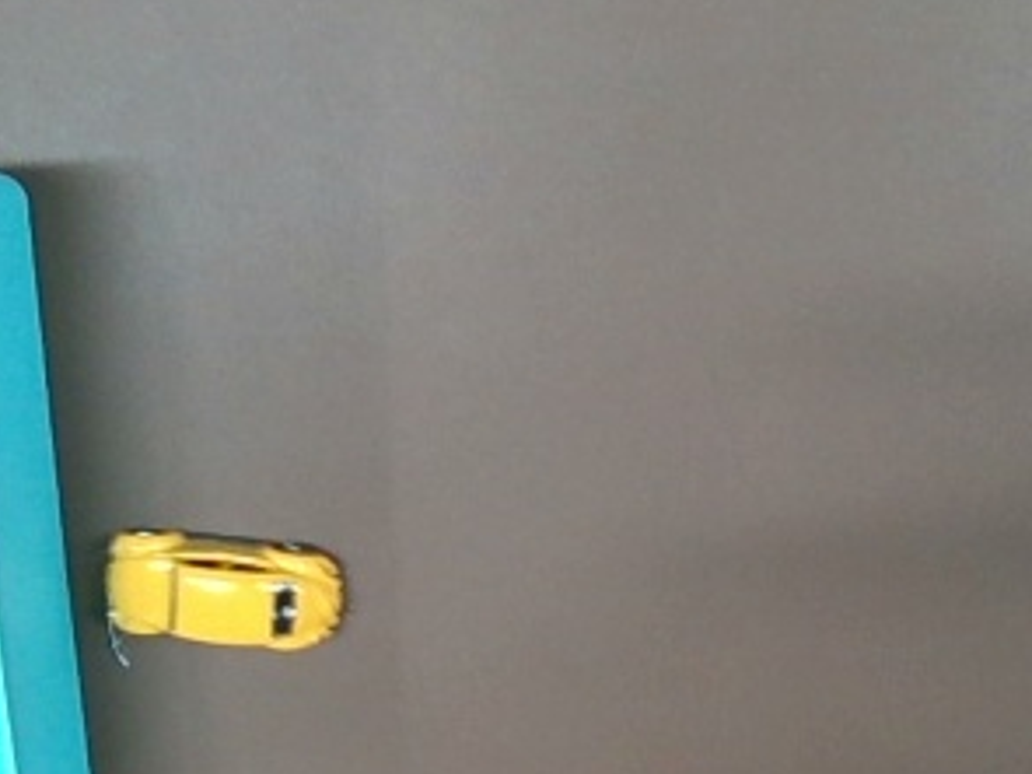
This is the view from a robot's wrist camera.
Q1. For a person standing where the camera is and facing the same way, which hand, right or left, is nearer to the yellow beetle car?
(A) right
(B) left
A1. B

Q2. If this picture were projected onto a screen, which side would the yellow beetle car be on for the audience in front: left or right?
(A) right
(B) left
A2. B

